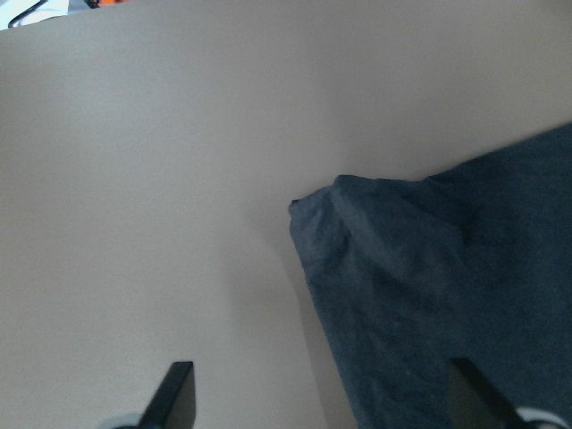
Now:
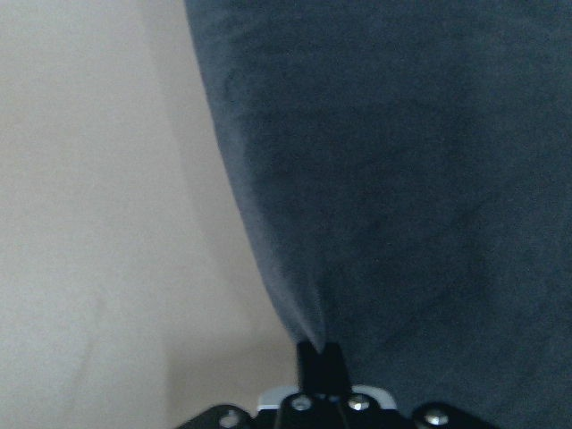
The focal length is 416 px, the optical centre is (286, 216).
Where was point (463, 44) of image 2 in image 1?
out of view
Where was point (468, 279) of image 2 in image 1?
out of view
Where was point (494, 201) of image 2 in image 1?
out of view
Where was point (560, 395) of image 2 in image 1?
out of view
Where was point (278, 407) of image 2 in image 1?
out of view
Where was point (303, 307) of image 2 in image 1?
out of view
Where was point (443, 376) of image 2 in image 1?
out of view
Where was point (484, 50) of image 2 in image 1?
out of view
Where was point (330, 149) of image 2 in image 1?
out of view
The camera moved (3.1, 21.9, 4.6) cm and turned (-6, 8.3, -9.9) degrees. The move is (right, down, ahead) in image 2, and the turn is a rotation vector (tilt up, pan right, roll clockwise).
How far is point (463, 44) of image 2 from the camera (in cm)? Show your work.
Match in image 1: out of view, so can't triangulate
Depth ≈ 21.1 cm
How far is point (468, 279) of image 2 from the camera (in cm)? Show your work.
Match in image 1: out of view, so can't triangulate
Depth ≈ 18.4 cm
